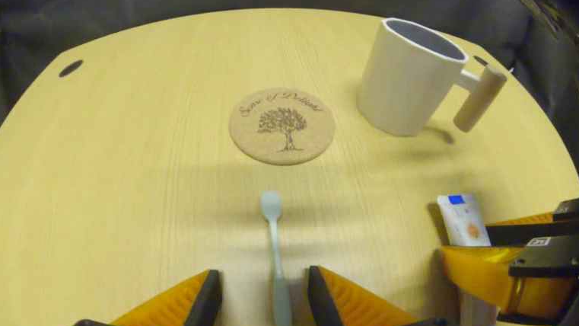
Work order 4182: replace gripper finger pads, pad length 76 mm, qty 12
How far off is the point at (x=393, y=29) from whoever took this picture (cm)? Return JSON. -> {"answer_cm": 18.8}
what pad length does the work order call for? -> The work order calls for a pad length of 76 mm.
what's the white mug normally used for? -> Drinking hot beverages
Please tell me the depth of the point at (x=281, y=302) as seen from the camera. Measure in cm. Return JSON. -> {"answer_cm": 12.8}
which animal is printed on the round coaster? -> It's not an animal, the coaster has a tree printed on it.
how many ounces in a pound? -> 16 ounces
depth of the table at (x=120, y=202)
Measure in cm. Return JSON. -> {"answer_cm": 15.9}
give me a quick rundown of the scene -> A light wood-look table holds a round tan coaster with a dark print, a white mug with a wooden handle, and a thin pale spoon-like utensil. Orange and black gripper fingers show at the bottom edge, and another orange and black gripper is at the right next to a small white packet or tube with a blue patch.
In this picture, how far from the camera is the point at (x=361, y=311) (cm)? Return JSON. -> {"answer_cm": 9.0}
